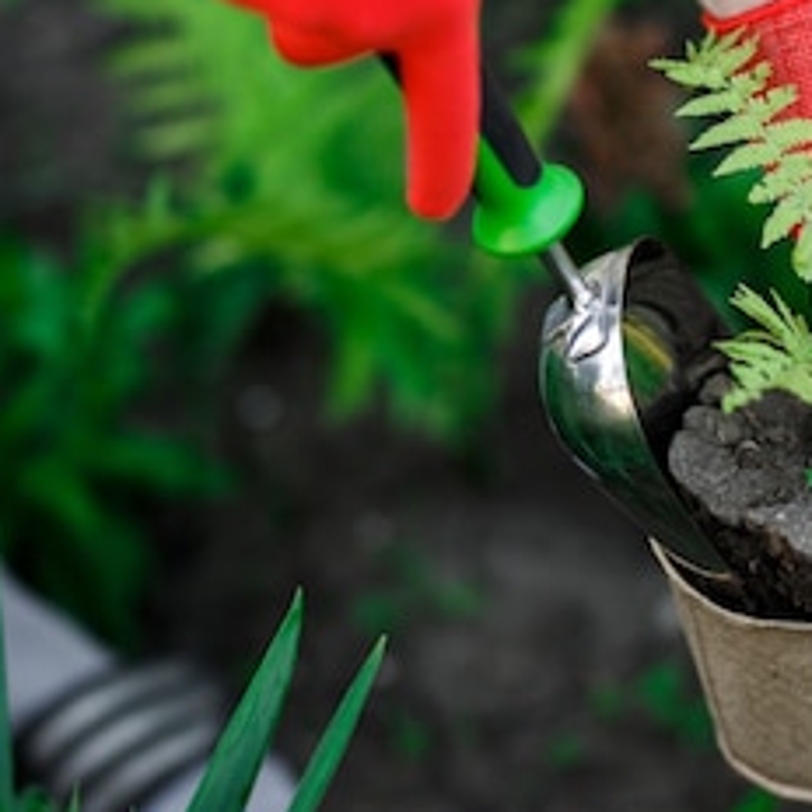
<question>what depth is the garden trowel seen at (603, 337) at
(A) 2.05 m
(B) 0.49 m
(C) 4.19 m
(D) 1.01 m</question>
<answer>D</answer>
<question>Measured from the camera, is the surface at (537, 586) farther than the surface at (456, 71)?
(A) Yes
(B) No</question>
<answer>A</answer>
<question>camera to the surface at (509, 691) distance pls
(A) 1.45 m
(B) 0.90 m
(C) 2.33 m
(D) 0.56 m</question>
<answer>A</answer>
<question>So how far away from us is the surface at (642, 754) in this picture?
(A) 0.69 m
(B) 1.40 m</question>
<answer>B</answer>
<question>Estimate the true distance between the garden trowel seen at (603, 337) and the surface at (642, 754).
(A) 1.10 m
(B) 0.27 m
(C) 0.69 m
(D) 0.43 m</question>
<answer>D</answer>
